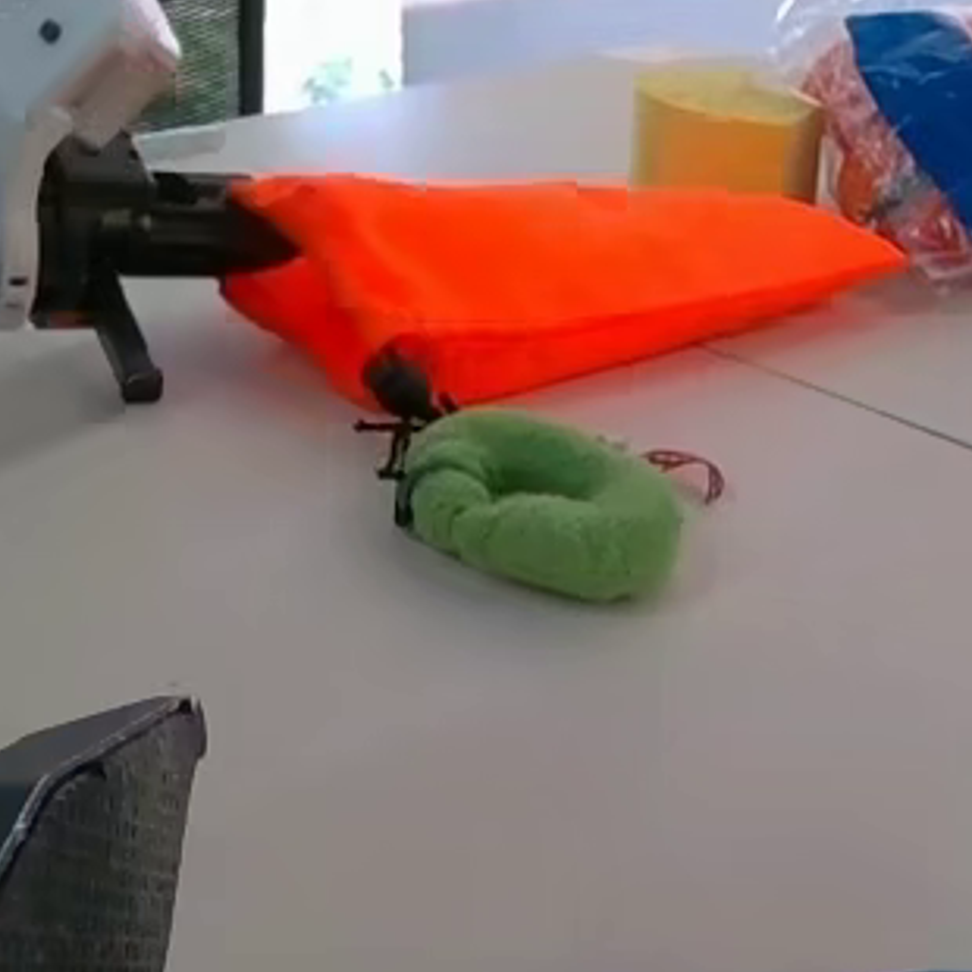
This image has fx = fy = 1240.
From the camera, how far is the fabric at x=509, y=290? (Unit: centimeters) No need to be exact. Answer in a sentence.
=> The fabric at x=509, y=290 appears at a camera distance of 37 cm.
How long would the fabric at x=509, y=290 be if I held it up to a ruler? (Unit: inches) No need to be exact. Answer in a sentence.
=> The longest visible dimension of the fabric at x=509, y=290 is 8 in.
